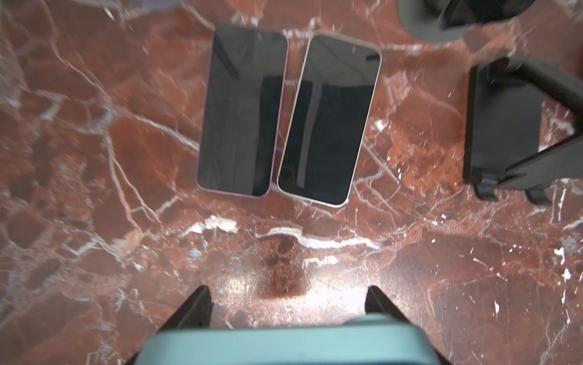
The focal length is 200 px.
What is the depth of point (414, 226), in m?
0.210
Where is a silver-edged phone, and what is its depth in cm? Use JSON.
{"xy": [329, 119], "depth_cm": 19.7}
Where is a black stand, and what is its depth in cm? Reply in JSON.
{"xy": [501, 126], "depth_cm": 20.6}
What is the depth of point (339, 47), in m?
0.195
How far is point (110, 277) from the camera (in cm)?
19.8
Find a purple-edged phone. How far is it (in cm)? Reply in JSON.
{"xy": [241, 110], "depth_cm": 19.4}
